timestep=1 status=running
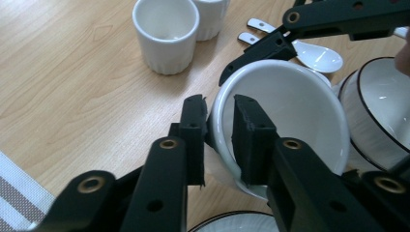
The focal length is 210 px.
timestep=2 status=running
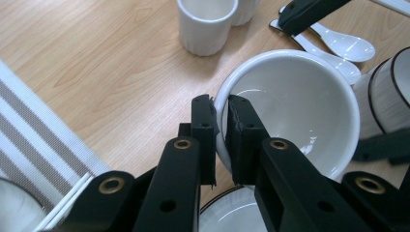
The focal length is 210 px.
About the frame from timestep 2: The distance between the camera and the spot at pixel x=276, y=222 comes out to 66 millimeters.
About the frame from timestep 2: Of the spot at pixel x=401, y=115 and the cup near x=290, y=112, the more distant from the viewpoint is the spot at pixel x=401, y=115.
